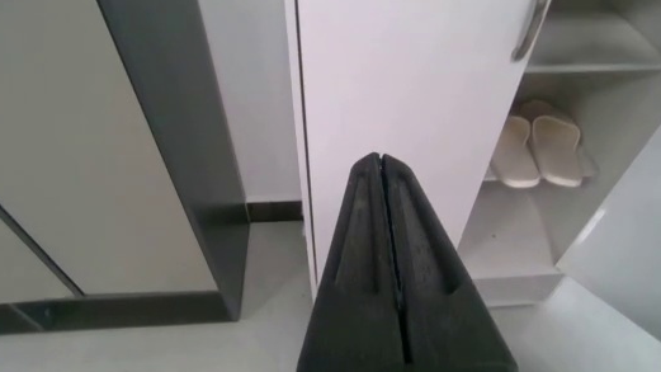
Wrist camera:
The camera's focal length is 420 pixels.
Assess if the spot at pixel (624, 64) is at a larger distance from the camera than the spot at pixel (581, 193). Write 1 for yes and 0 for no. 0
How far off is the spot at pixel (196, 13) from whoever took this picture? 0.733 meters
Tell me the distance from the viewpoint to the spot at pixel (164, 14). 0.592 meters
